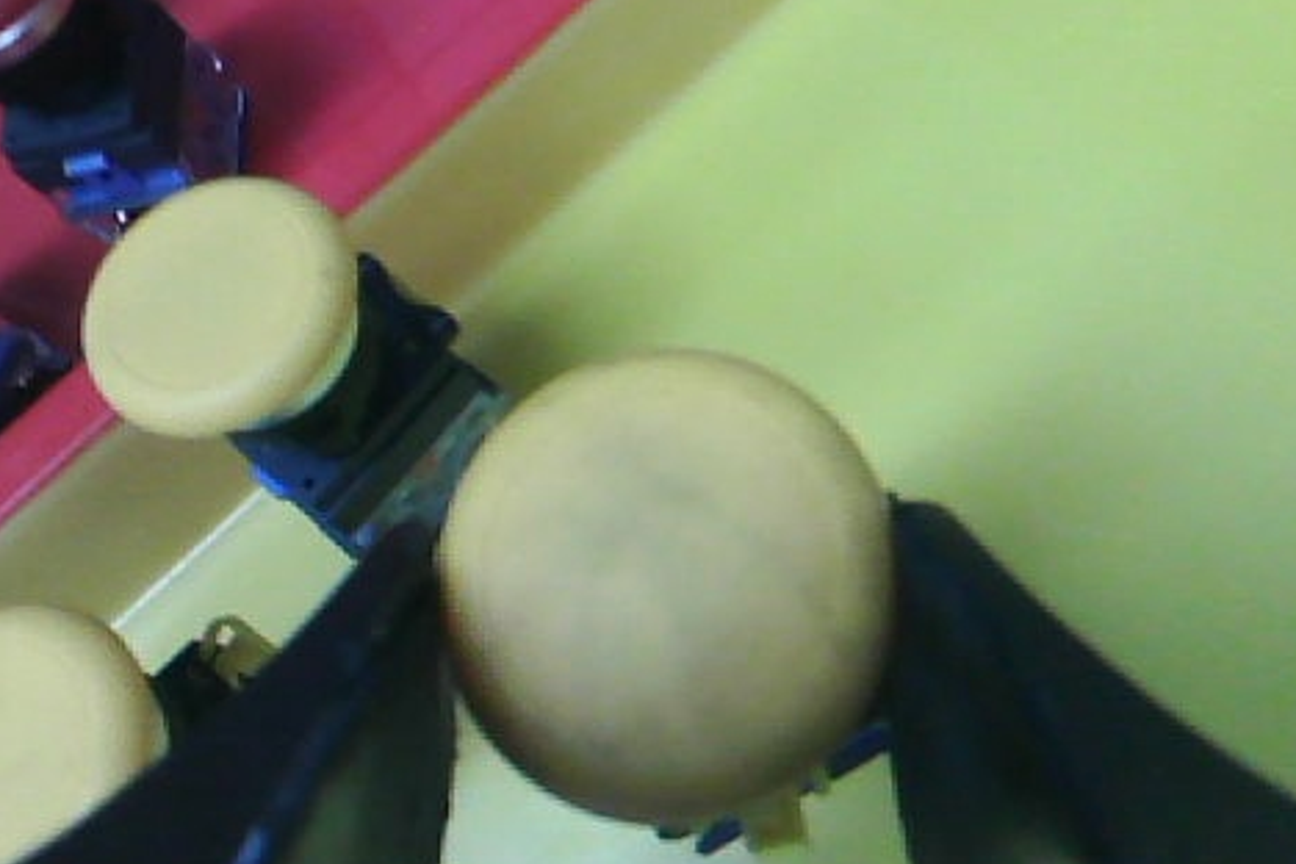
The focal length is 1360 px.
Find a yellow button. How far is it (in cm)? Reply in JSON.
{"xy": [220, 322], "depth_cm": 18.1}
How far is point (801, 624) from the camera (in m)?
0.098
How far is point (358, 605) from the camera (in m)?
0.098
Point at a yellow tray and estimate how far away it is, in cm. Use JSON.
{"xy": [1081, 106], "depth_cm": 25.5}
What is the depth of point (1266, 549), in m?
0.213
